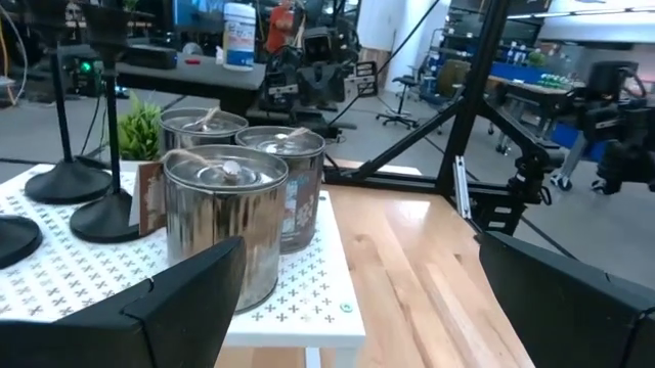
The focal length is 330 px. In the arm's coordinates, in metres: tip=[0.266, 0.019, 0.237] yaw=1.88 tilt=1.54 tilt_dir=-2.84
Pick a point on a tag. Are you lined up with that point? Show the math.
Tag: pixel (148, 205)
Going straight down, the gripper lands: below the image
Gap right in the image ≈ -0.123 m
Gap up in the image ≈ 0.101 m
Image right, in the arm's axes = (cos(yaw), sin(yaw)) = (cos(1.88), sin(1.88)) = (-0.304, 0.953)
Image up, in the arm's axes = (-sin(yaw), cos(yaw)) = (-0.953, -0.304)
Move = gap right × image right + gap up × image up = -0.123 × (-0.304, 0.953) + 0.101 × (-0.953, -0.304) = (-0.059, -0.148) m
Target = tip + move = (0.266, 0.019) + (-0.059, -0.148) = (0.207, -0.129) m
Distance to move = √((-0.059)² + (-0.148)²) = 0.159 m
Lined up (within 0.02 m)? 0.159 ≥ 0.02, so no
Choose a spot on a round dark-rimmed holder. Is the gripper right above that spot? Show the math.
Round dark-rimmed holder: pixel (74, 184)
Going straight down, the gripper lands: below the image
Gap right in the image ≈ -0.240 m
Gap up in the image ≈ 0.189 m
Image right, in the arm's axes = (cos(yaw), sin(yaw)) = (cos(1.88), sin(1.88)) = (-0.304, 0.953)
Image up, in the arm's axes = (-sin(yaw), cos(yaw)) = (-0.953, -0.304)
Move = gap right × image right + gap up × image up = -0.240 × (-0.304, 0.953) + 0.189 × (-0.953, -0.304) = (-0.107, -0.286) m
Target = tip + move = (0.266, 0.019) + (-0.107, -0.286) = (0.159, -0.267) m
Distance to move = √((-0.107)² + (-0.286)²) = 0.305 m
Lined up (within 0.02 m)? 0.305 ≥ 0.02, so no
